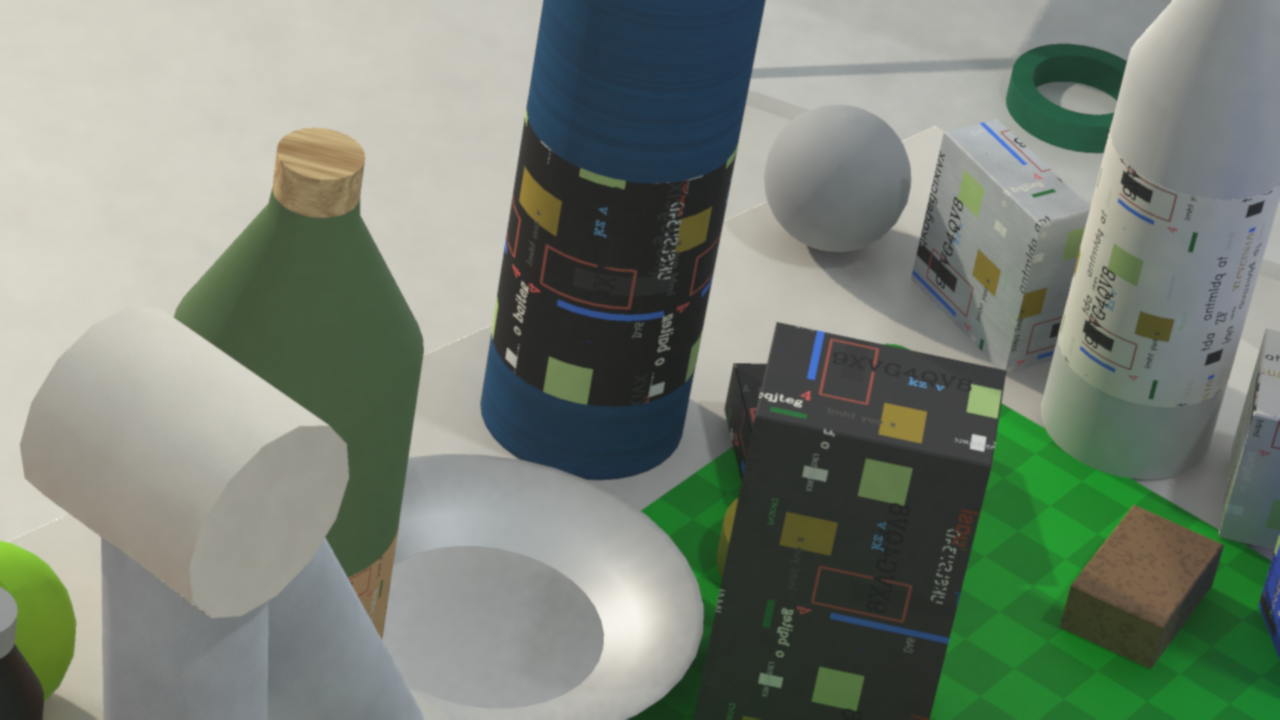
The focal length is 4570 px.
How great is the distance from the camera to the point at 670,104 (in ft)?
5.94

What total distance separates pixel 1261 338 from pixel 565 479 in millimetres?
1406

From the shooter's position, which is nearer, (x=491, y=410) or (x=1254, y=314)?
(x=491, y=410)

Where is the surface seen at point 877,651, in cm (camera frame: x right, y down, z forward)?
(9.2, 11.2, 176.2)

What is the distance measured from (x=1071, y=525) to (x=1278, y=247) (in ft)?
4.49

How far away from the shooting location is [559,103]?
1.83m

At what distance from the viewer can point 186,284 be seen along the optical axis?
10.112 feet

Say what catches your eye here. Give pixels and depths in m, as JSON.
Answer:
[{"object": "box", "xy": [1141, 586], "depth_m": 1.881}]

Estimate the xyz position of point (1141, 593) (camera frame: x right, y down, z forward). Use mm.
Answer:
(206, 96, 1877)

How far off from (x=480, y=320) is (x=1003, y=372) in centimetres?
137.3

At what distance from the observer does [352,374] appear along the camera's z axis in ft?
5.12

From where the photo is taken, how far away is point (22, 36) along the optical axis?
3285 mm

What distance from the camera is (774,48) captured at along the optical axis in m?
3.39

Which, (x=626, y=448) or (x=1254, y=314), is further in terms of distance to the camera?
(x=1254, y=314)

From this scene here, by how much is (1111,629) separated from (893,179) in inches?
10.53

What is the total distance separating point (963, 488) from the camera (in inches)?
67.29

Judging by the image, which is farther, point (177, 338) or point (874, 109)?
point (874, 109)

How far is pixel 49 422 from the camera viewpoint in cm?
133.4
